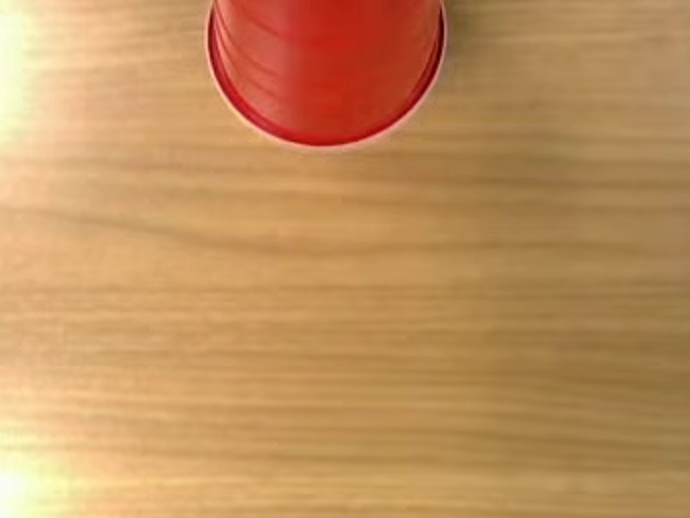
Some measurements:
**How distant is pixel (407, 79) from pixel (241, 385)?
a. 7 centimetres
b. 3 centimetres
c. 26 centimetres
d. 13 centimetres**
d

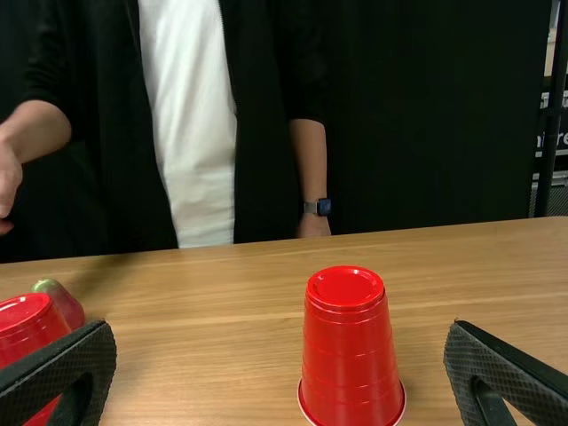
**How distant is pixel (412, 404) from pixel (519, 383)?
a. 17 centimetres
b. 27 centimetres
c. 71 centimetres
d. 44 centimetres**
b

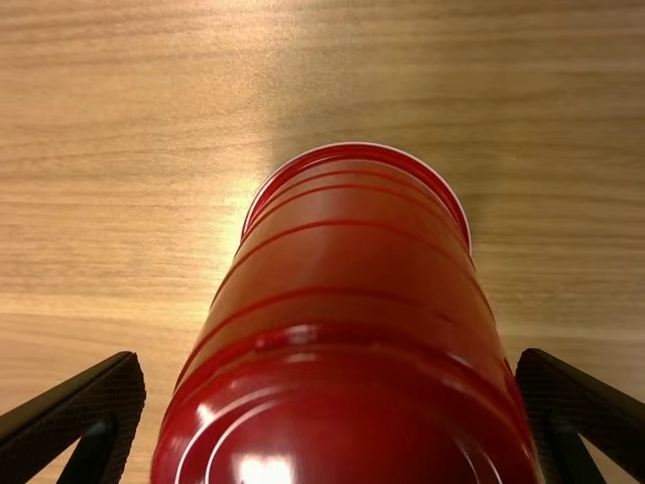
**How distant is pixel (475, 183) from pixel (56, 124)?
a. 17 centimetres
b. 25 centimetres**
a

